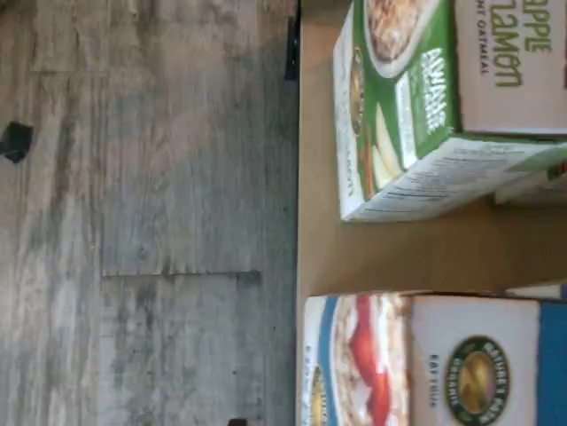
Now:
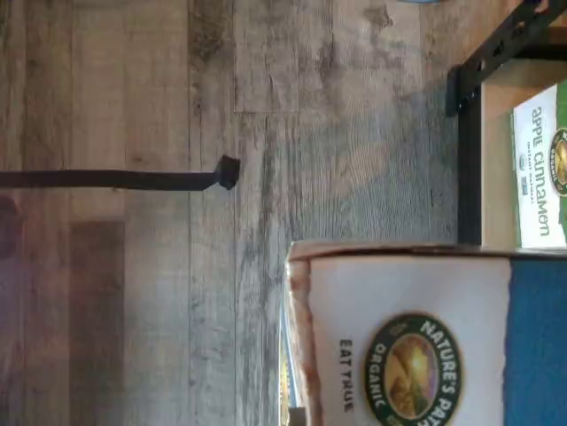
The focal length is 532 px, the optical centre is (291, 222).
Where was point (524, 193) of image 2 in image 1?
[339, 150]
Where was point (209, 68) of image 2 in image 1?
[5, 21]
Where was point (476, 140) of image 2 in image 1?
[298, 95]
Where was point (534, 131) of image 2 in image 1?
[340, 67]
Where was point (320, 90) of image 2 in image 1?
[136, 47]
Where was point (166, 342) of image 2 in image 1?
out of view
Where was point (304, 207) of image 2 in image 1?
[108, 184]
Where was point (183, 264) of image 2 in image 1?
out of view
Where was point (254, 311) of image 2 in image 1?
[37, 314]
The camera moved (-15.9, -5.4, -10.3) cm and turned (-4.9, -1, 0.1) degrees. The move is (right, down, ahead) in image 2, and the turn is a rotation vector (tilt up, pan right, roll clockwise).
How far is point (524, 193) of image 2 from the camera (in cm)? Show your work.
In image 1: (339, 150)
Lens distortion: small
With the camera's turn undone = (339, 150) rotated by (4.9, 1, -0.1) degrees = (349, 103)
Shift in x = 349 − 524 = -175 px
Pixels from centre = 349 − 291 = 58 px
Depth = (focal length × move right − pixels from centre × move ahead) ÷ shift = (532 × (-15.9) − 58 × (-10.3)) ÷ (-175) = (-8458.8 − (-597.4)) ÷ (-175) = -7861.4 ÷ (-175) = 44.9 cm
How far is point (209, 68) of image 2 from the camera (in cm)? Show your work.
In image 1: (5, 21)
Lens distortion: small
With the camera's turn undone = (5, 21) rotated by (4.9, 1, -0.1) degrees = (6, -30)
Shift in x = 6 − 209 = -203 px
Pixels from centre = 6 − 291 = -285 px
Depth = (focal length × move right − pixels from centre × move ahead) ÷ shift = (532 × (-15.9) − (-285) × (-10.3)) ÷ (-203) = (-8458.8 − 2935.5) ÷ (-203) = -11394.3 ÷ (-203) = 56.1 cm
